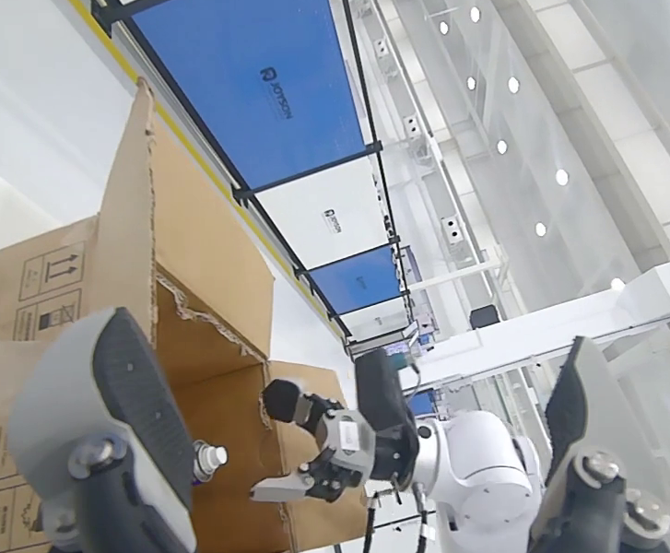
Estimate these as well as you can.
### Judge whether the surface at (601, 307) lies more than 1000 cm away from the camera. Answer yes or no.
No.

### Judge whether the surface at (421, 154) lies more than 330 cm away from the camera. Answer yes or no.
Yes.

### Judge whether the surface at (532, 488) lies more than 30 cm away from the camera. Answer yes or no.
Yes.

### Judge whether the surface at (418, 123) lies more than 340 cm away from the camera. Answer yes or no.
Yes.

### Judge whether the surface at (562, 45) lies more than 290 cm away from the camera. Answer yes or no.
Yes.

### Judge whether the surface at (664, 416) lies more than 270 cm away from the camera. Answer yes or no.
Yes.

